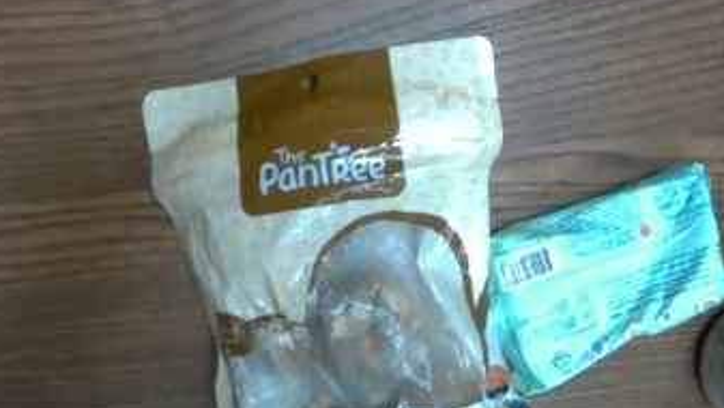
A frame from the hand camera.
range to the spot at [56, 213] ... 312 millimetres
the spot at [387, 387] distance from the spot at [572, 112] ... 159 millimetres
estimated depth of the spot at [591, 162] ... 342 millimetres
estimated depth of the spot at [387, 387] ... 300 millimetres
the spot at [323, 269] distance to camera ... 294 millimetres
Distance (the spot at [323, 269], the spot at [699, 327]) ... 202 millimetres
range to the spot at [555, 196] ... 340 millimetres
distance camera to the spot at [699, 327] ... 355 millimetres
